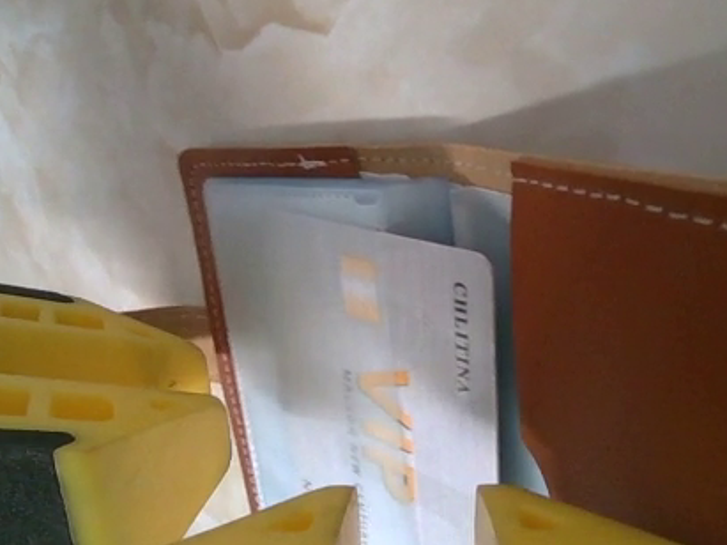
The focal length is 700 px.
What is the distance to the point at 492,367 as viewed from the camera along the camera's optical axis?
102mm

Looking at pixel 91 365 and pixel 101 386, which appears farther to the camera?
pixel 91 365

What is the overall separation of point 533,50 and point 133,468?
0.090 m

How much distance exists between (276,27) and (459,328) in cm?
7.2

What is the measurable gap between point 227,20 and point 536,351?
0.097 metres

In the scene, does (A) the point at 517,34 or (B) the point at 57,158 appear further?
(B) the point at 57,158

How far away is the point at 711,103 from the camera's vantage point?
83 mm

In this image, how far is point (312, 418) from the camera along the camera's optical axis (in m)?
0.142

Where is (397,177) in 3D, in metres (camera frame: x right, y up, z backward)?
(0.006, 0.016, -0.119)

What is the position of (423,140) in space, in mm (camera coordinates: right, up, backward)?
(10, 23, -118)

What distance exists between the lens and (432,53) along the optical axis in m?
0.112

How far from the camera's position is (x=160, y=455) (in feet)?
0.396

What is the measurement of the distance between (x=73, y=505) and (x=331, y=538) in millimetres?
51

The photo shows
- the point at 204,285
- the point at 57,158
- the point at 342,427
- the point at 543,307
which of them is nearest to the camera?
the point at 543,307

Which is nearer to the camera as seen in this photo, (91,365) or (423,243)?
(423,243)

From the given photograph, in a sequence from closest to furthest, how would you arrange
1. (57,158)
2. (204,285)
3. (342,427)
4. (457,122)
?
1. (457,122)
2. (342,427)
3. (204,285)
4. (57,158)

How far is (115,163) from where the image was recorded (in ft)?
0.656

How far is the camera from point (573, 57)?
95 mm

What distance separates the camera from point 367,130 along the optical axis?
0.127 meters

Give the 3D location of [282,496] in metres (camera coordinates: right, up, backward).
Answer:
(-0.019, -0.052, -0.165)

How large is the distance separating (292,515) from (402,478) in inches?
1.79

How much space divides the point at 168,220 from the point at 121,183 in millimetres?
24

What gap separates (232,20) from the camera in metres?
0.145
